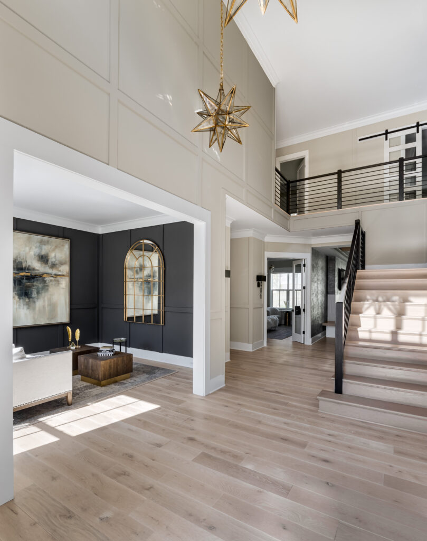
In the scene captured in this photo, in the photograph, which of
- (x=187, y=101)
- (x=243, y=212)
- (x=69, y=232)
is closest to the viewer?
(x=187, y=101)

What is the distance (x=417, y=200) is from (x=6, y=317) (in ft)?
22.9

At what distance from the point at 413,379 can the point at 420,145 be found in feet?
19.6

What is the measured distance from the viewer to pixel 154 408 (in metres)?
3.62

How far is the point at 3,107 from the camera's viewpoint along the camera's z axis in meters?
1.92

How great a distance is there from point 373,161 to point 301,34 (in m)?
3.68

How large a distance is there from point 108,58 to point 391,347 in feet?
14.6

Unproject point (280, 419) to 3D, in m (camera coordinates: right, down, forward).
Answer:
(0.74, 1.64, 3.32)

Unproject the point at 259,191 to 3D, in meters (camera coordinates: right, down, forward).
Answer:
(0.86, -1.48, 5.65)

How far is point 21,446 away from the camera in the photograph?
9.05ft

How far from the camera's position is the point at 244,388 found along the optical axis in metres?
4.38

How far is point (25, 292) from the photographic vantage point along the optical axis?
577 centimetres

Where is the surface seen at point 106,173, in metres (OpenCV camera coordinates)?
(-0.93, -0.84, 2.63)

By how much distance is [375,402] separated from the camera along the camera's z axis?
3.36 meters

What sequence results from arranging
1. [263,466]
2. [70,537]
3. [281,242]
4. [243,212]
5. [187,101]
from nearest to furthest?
[70,537]
[263,466]
[187,101]
[243,212]
[281,242]

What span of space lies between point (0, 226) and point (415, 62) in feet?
24.8

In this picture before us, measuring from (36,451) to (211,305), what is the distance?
2440 mm

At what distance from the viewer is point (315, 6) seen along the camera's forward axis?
4691 mm

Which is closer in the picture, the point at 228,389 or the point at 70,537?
the point at 70,537

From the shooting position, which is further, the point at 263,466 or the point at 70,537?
the point at 263,466

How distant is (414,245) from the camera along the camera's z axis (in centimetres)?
616

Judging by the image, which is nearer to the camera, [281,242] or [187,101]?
[187,101]

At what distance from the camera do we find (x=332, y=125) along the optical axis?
25.9ft
